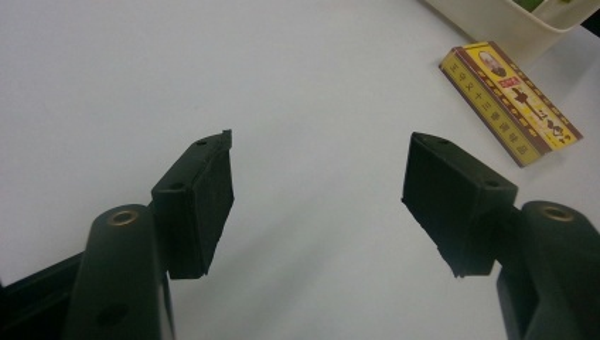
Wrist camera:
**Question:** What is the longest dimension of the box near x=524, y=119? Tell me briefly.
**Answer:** Looks like 117 millimetres.

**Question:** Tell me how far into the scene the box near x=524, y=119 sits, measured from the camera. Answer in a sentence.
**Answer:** The depth is 250 millimetres.

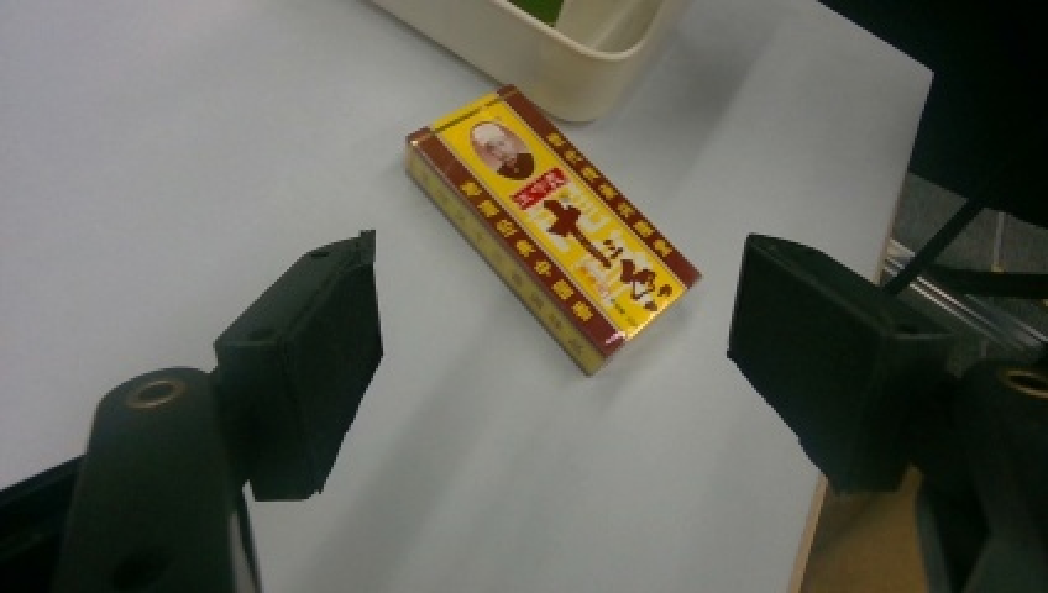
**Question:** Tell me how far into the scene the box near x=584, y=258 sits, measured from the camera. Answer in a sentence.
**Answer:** The depth is 209 millimetres.

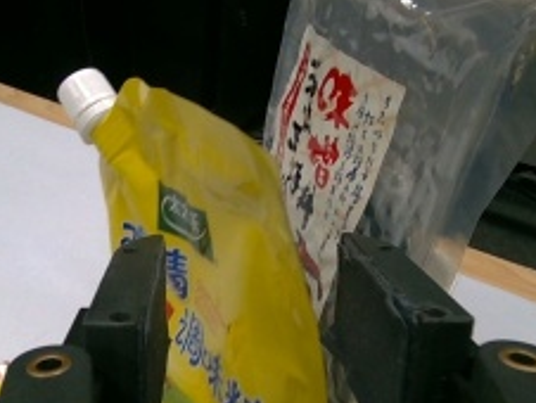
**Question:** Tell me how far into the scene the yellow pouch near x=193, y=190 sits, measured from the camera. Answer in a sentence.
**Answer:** The depth is 162 millimetres.

